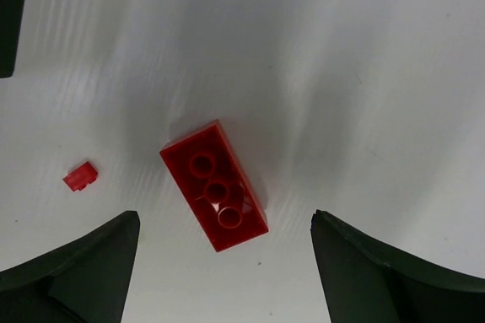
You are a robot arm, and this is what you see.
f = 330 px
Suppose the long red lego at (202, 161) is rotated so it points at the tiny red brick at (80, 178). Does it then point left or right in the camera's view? left
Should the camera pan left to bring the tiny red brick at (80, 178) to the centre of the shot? yes
